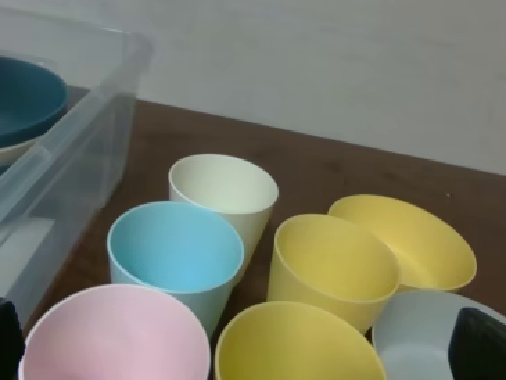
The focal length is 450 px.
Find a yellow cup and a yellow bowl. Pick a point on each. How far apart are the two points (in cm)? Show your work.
Yellow cup: pixel (298, 368), depth ≈ 23.9 cm
Yellow bowl: pixel (434, 254), depth ≈ 39.0 cm
Offset in the image plane ≈ 14.6 cm
Depth offset = 39.0 - 23.9 = 15.1 cm
Straight-line distance = √(offset in the image plane² + depth offset²) = √(14.6² + 15.1²) = 21.0 cm
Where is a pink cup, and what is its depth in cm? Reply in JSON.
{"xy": [117, 358], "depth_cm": 23.5}
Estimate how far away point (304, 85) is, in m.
0.583
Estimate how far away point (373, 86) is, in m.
0.572
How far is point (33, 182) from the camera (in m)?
0.204
